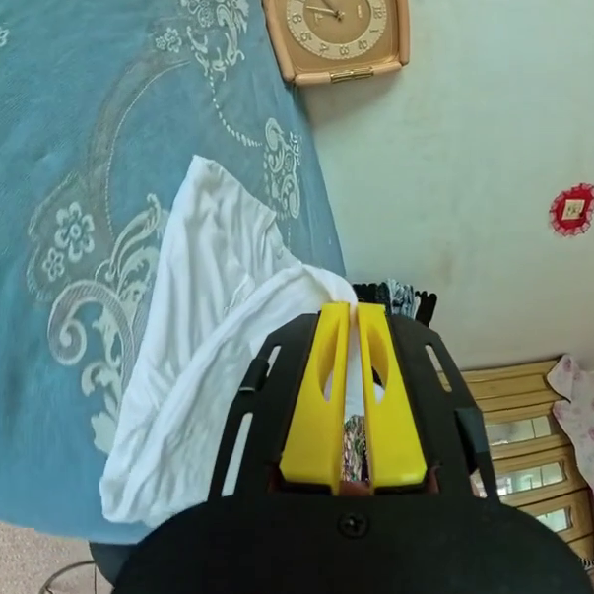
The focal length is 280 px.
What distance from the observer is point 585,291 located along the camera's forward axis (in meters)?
1.42

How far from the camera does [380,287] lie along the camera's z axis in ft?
5.48

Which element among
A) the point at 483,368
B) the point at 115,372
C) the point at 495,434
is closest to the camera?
the point at 115,372

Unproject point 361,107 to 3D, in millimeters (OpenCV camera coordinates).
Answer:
(241, -831, 1032)

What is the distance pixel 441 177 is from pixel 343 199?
523mm

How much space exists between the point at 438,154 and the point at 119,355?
1.40 m

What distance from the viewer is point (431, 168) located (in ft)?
3.84

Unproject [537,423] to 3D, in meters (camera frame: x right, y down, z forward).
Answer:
(2.380, 1.274, 1.886)

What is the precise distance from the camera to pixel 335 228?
1522 mm

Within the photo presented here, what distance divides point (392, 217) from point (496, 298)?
112.9 centimetres

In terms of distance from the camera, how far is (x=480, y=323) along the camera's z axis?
77.80 inches

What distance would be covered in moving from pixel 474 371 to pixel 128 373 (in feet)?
10.27

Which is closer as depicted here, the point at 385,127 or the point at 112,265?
the point at 112,265

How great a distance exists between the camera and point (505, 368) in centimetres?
236.5

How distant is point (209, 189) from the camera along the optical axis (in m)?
0.44

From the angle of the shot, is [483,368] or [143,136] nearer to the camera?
[143,136]

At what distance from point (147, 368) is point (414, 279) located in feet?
5.73

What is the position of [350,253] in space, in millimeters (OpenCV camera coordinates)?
(322, -270, 1667)

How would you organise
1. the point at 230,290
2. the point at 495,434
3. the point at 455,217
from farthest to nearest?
1. the point at 495,434
2. the point at 455,217
3. the point at 230,290

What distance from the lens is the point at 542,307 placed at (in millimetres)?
1678

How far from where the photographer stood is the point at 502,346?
2.18m

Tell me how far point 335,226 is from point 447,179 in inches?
25.96
